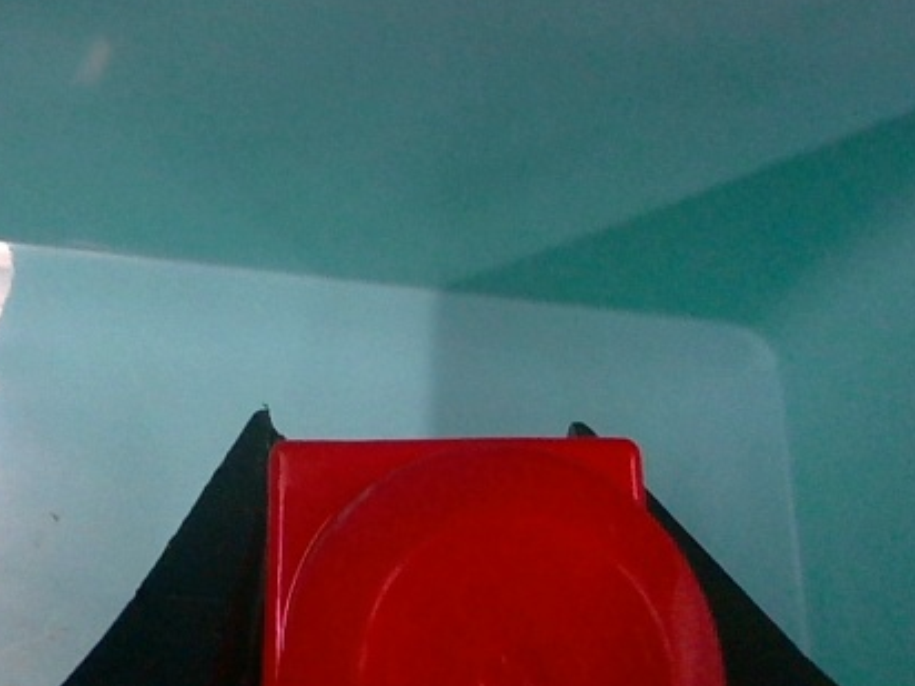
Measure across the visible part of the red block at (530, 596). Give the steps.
Real size ≈ 3.2 cm
Edge pixels: (265, 596), (705, 596)
Size in pixels = 705 - 265 = 440 px
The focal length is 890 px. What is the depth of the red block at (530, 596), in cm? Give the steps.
Depth = focal length × real size / size in pixels = 890 × 3.2 / 440 = 6.5 cm
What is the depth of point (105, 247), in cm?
19.2
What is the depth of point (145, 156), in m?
0.158
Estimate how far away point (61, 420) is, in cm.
17.9
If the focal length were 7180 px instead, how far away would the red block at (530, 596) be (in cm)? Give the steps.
Depth = focal length × real size / size in pixels = 7180 × 3.2 / 440 = 52.2 cm
